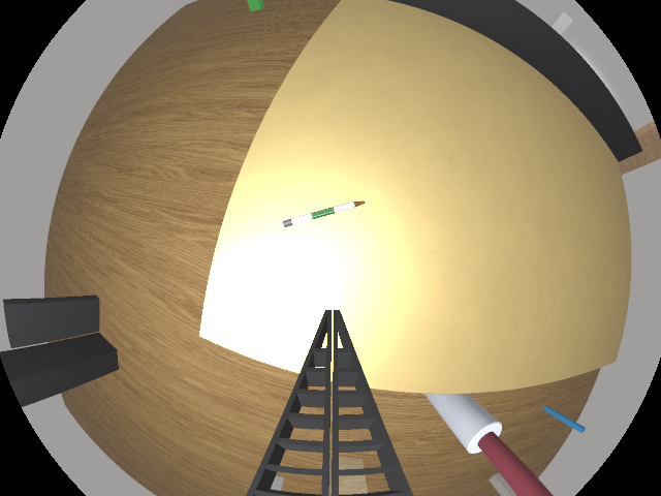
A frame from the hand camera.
I want to know how far the pencil at (x=322, y=213) is from the camera. Give it in millimetres. Number only. 287
how far is it the surface at (x=249, y=184) to the pencil at (x=322, y=213)
Give it in millimetres. Number only. 124
How far off is the surface at (x=158, y=304) from whoever took this picture? Give it in millimetres. Number only. 1152
which is nearer, the surface at (x=107, y=335) or the surface at (x=505, y=189) surface at (x=505, y=189)
